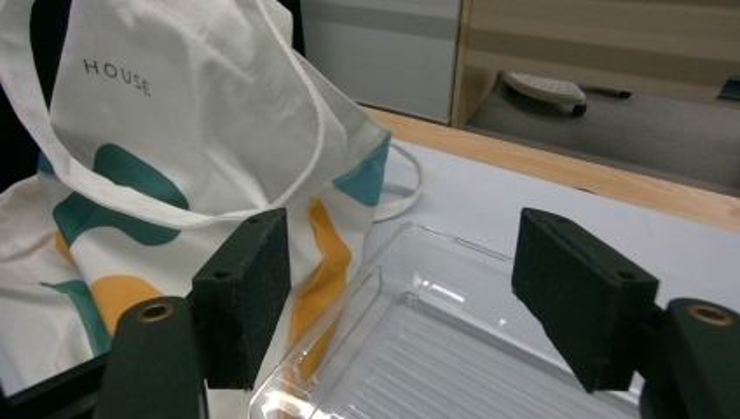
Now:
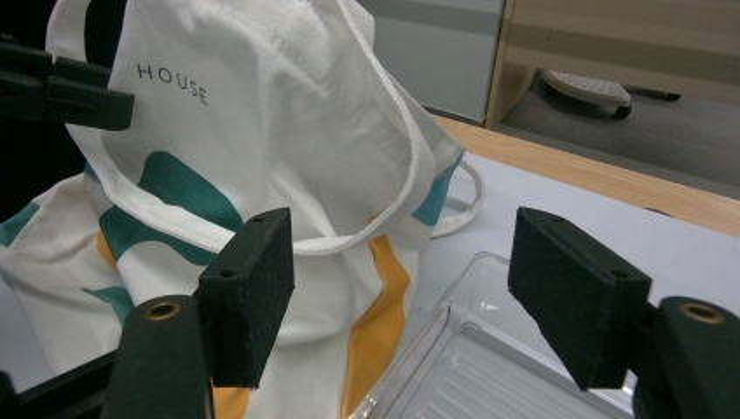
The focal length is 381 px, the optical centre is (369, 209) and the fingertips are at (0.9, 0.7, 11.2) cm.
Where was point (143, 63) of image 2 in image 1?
[89, 59]
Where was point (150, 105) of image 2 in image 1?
[98, 98]
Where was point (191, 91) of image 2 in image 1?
[135, 85]
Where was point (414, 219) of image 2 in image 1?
[353, 200]
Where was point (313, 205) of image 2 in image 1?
[248, 181]
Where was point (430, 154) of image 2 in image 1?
[340, 127]
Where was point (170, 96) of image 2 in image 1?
[116, 90]
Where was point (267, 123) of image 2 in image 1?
[199, 106]
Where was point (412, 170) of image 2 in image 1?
[320, 137]
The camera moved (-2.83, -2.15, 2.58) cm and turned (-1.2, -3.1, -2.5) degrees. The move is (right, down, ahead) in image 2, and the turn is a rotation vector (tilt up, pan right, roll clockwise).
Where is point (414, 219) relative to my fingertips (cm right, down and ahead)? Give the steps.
Same point in image 1: (353, 200)
Lens distortion: small
With the camera's turn undone = (353, 200) rotated by (1.2, 3.1, 2.5) degrees = (374, 192)
Shift in x = 374 - 414 = -40 px
Pixels from centre = 374 - 369 = 5 px
Depth = (focal length * move right - pixels from centre * move ahead) / shift = (381 * (-2.83) - 5 * 2.58) / (-40) = (-1078.23 - 12.9) / (-40) = -1091.13 / (-40) = 27.3 cm
Right of the camera = (x - centre x) * depth / focal length = (414 - 369) * 27.3 / 381 = 3.2 cm
Down from the camera = (y - centre y) * depth / focal length = (219 - 209) * 27.3 / 381 = 0.7 cm
Offset = (right, down, depth) - fingertips = (3.2, 0.7, 27.3) - (0.9, 0.7, 11.2) = (2.3, 0.0, 16.1) cm
Between the fingers? no
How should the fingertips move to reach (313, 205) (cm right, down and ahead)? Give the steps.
Same point in image 1: (248, 181)
Lens distortion: small
With the camera's turn undone = (248, 181) rotated by (1.2, 3.1, 2.5) degrees = (272, 169)
Shift in x = 272 - 313 = -41 px
Pixels from centre = 272 - 369 = -97 px
Depth = (focal length * move right - pixels from centre * move ahead) / shift = (381 * (-2.83) - (-97) * 2.58) / (-41) = (-1078.23 - (-250.26)) / (-41) = -827.97 / (-41) = 20.2 cm
Right of the camera = (x - centre x) * depth / focal length = (313 - 369) * 20.2 / 381 = -3.0 cm
Down from the camera = (y - centre y) * depth / focal length = (205 - 209) * 20.2 / 381 = -0.2 cm
Offset = (right, down, depth) - fingertips = (-3.0, -0.2, 20.2) - (0.9, 0.7, 11.2) = (-3.9, -0.9, 9.0) cm
Between the fingers? no
